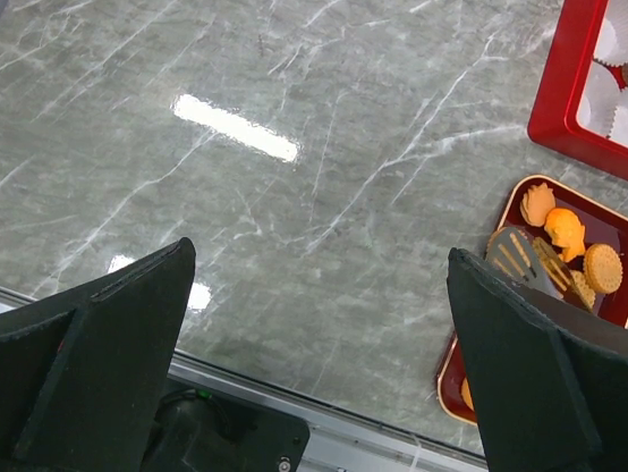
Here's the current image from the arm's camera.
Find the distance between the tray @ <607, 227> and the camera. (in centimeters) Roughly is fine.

45 centimeters.

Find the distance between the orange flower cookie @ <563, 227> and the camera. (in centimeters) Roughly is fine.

42 centimeters.

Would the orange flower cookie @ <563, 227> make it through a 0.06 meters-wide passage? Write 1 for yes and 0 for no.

1

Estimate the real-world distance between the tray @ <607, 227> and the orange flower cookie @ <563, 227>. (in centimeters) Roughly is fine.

7 centimeters.

